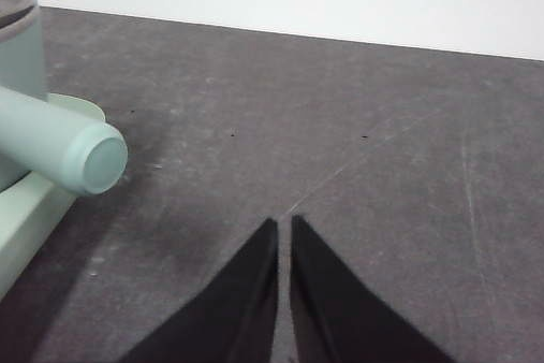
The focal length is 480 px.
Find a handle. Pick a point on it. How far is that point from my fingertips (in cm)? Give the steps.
Where the fingertips would meet: pixel (286, 234), depth: about 12.3 cm
Handle: pixel (76, 150), depth: about 19.1 cm
Ahead = object depth - fingertip depth = 19.1 - 12.3 = 6.8 cm
Right of the fingertips: about -8.2 cm
Down from the fingertips: about -1.7 cm
Total distance = sqrt(ahead^2 + right^2 + down^2) = sqrt(6.8^2 + (-8.2)^2 + (-1.7)^2) = 10.8 cm
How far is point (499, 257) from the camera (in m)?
0.338
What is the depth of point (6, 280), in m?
0.238
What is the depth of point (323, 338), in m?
0.077
